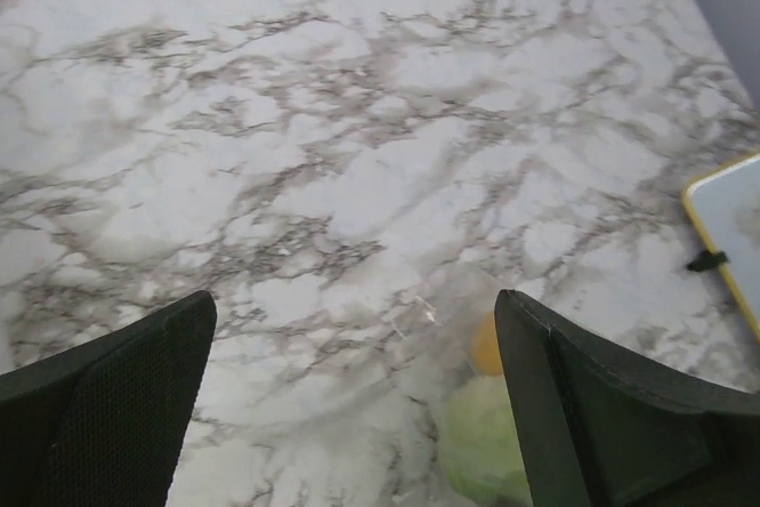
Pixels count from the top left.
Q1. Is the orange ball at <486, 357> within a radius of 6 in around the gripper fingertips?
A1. no

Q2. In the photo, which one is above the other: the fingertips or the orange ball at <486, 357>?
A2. the fingertips

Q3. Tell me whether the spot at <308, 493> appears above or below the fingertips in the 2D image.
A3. below

